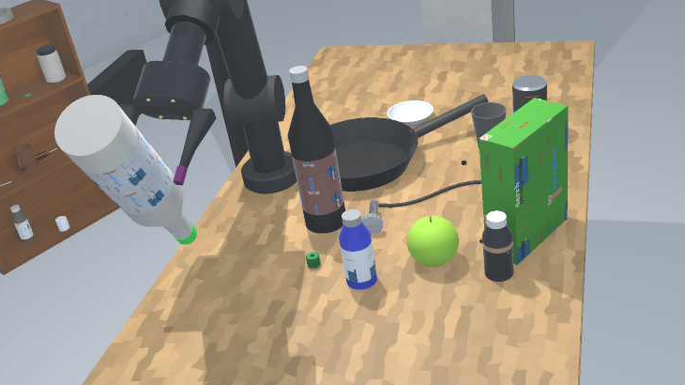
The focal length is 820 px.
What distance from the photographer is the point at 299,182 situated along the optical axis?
55.80 inches

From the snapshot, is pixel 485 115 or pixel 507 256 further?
pixel 485 115

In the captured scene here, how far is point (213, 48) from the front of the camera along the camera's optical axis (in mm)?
2753

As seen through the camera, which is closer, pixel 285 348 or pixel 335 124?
pixel 285 348

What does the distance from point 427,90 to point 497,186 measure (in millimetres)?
676

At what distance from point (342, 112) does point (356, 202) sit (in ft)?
1.253

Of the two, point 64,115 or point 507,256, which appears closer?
point 64,115

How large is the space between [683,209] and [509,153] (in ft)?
5.483

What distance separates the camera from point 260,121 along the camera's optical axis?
153.8 cm

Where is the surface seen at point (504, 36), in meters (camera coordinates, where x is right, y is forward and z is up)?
(0.574, 2.882, 0.554)

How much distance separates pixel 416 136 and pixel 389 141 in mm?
90

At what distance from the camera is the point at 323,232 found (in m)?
1.455

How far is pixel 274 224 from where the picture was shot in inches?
59.15

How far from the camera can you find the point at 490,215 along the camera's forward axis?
4.073ft

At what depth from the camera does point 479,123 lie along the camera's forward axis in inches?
62.15

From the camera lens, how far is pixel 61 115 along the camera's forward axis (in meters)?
0.894

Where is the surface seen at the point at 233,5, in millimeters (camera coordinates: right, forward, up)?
(-149, 1119, 256)

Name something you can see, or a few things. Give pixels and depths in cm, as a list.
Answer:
- bottle [357,252]: 126.8 cm
- bowl [410,112]: 179.4 cm
- box [527,173]: 124.1 cm
